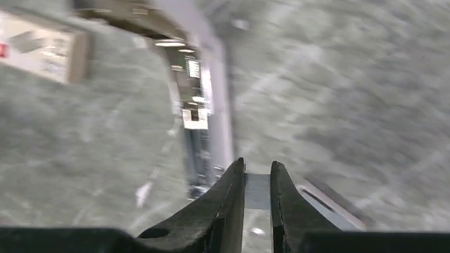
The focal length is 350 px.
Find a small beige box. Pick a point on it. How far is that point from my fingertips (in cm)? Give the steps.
Where the fingertips would meet: pixel (257, 170), depth ≈ 14.9 cm
Small beige box: pixel (27, 41), depth ≈ 20.6 cm
Forward = object depth - fingertip depth = 20.6 - 14.9 = 5.7 cm
Right of the fingertips ≈ -14.1 cm
Down from the fingertips ≈ -7.1 cm
Distance = √(forward² + right² + down²) = √(5.7² + (-14.1)² + (-7.1)²) = 16.8 cm
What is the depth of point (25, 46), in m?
0.207
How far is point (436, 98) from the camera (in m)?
0.205
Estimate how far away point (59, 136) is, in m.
0.242
